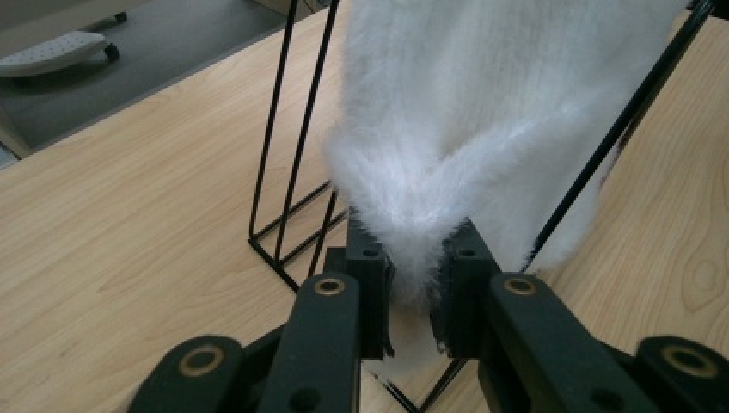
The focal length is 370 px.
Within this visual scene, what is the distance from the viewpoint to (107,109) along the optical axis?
4.360ft

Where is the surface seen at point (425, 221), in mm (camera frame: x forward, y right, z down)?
(90, 14, 3)

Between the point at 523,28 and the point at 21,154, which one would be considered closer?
the point at 523,28

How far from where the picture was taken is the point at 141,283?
253 mm

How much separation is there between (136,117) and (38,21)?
0.981 m

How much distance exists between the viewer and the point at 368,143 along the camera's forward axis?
0.308 feet

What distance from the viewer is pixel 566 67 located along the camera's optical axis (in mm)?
97

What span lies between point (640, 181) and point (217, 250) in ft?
1.062

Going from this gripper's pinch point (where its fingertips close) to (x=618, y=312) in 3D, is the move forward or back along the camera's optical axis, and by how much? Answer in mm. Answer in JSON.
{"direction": "forward", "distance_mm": 112}

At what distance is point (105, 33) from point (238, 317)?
6.438ft

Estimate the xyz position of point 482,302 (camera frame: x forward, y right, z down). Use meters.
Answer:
(0.078, 0.024, 0.020)

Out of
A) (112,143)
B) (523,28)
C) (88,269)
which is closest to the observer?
(523,28)

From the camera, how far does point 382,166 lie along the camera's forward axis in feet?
0.308

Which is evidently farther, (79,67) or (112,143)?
(79,67)

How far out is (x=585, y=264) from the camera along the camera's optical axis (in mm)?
247

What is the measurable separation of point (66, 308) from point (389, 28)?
0.913 ft

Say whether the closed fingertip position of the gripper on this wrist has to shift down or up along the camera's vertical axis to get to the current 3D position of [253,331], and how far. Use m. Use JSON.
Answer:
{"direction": "down", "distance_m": 0.069}

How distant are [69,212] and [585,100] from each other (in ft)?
1.155

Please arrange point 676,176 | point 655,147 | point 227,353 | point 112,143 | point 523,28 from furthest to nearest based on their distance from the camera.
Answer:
point 112,143 → point 655,147 → point 676,176 → point 523,28 → point 227,353

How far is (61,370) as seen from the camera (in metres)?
0.220

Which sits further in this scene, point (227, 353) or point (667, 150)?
point (667, 150)

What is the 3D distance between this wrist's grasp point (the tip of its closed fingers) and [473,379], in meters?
0.140

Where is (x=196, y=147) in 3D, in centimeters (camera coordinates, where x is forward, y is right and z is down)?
(33.2, -15.0, -5.3)

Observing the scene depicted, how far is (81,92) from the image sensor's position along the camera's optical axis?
139.6cm

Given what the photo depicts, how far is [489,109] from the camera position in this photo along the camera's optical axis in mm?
101

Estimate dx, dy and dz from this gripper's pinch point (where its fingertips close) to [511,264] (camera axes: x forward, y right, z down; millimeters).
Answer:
(36, 49, 16)

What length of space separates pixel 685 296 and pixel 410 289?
0.235 metres
